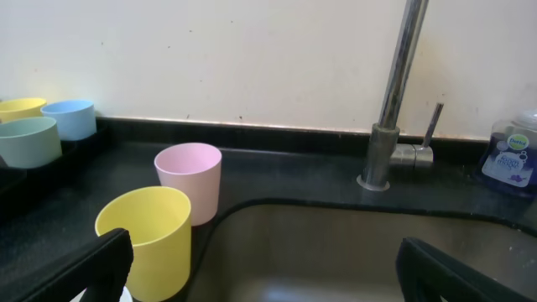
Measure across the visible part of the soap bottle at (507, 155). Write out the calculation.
Actual size ≈ 10.7 cm
Edge pixels: (507, 120), (507, 191)
Apparent size = 191 - 120 = 71 px
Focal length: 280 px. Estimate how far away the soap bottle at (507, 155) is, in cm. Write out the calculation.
Depth = focal length × actual size / apparent size = 280 × 10.7 / 71 = 42.2 cm
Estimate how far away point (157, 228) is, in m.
0.268
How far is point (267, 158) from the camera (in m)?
0.477
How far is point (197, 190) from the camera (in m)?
0.299
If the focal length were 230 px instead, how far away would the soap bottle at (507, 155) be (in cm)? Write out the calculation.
Depth = focal length × actual size / apparent size = 230 × 10.7 / 71 = 34.7 cm
